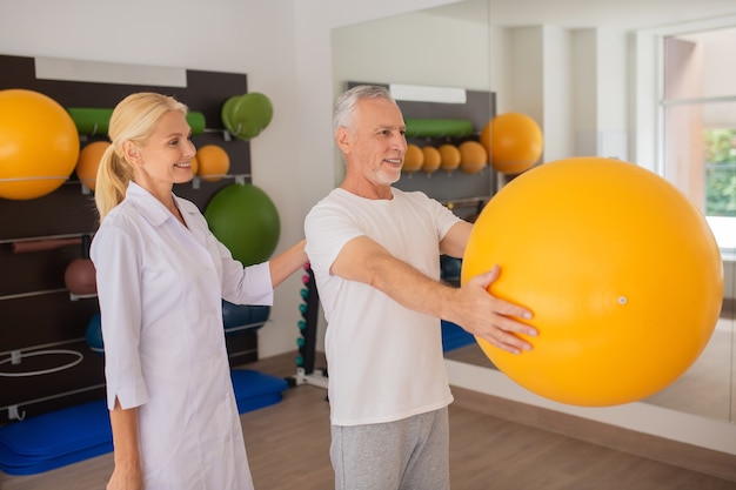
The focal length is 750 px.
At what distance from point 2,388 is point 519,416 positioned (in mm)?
2909

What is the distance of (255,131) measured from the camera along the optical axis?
5.00 metres

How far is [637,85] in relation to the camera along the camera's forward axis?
366 centimetres

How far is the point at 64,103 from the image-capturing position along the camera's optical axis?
172 inches

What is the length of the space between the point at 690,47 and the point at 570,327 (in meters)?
2.64

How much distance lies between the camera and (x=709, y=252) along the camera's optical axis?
142 centimetres

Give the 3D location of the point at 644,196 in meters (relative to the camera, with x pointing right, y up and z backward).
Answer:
(0.51, 0.09, -1.38)

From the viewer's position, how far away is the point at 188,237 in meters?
1.93

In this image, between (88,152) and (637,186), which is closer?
(637,186)

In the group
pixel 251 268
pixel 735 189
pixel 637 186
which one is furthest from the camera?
pixel 735 189

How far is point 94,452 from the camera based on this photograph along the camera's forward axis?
3951mm

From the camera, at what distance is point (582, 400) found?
1.44m

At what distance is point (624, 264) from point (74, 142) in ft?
10.5

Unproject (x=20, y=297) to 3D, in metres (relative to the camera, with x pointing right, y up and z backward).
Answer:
(-1.99, -0.30, -4.29)

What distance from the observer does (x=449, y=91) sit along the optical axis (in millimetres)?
4449

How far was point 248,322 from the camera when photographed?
4727 mm

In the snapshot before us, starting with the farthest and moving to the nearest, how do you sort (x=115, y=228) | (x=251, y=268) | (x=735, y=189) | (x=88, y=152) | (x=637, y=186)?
(x=88, y=152)
(x=735, y=189)
(x=251, y=268)
(x=115, y=228)
(x=637, y=186)

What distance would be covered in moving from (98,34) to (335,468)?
11.6ft

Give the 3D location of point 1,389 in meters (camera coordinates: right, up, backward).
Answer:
(-2.06, -0.81, -4.23)

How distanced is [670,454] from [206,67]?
368 cm

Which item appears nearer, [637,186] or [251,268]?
[637,186]

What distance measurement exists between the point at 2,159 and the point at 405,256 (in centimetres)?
248
